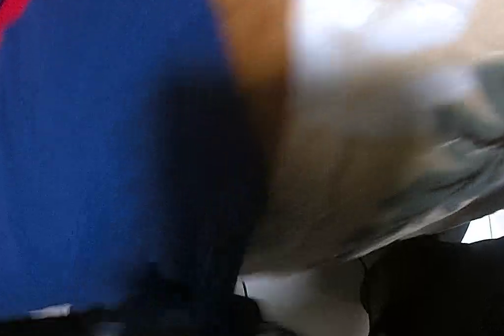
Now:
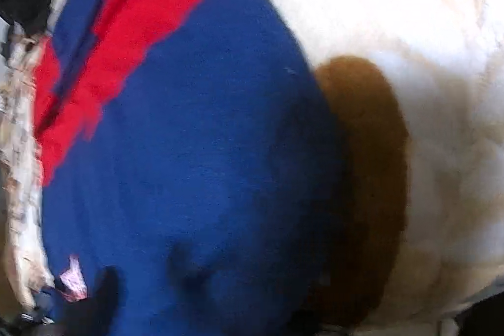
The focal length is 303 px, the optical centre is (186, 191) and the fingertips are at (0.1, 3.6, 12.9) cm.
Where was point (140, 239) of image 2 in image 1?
[14, 173]
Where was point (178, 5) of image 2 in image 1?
out of view
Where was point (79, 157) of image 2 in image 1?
out of view
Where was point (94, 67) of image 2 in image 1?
[8, 3]
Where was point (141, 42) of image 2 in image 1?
out of view
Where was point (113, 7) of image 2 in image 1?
out of view
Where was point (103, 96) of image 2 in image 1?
[8, 26]
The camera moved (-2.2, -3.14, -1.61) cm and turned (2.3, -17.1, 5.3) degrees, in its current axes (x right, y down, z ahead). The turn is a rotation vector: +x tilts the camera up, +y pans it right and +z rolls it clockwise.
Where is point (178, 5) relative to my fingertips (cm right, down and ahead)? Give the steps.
Match in image 1: out of view, so can't triangulate
Depth by eye ≈ 14.8 cm
Right of the camera ≈ -0.4 cm
Down from the camera ≈ -10.5 cm
Offset = (right, down, depth) − fingertips = (-0.4, -10.5, 14.8) − (0.1, 3.6, 12.9) = (-0.5, -14.1, 1.9) cm
Between the fingers? no
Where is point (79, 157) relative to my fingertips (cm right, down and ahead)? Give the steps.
Match in image 1: out of view, so can't triangulate
Depth by eye ≈ 27.7 cm
Right of the camera ≈ -10.3 cm
Down from the camera ≈ -3.3 cm
Offset = (right, down, depth) − fingertips = (-10.3, -3.3, 27.7) − (0.1, 3.6, 12.9) = (-10.4, -6.9, 14.8) cm
Between the fingers? no
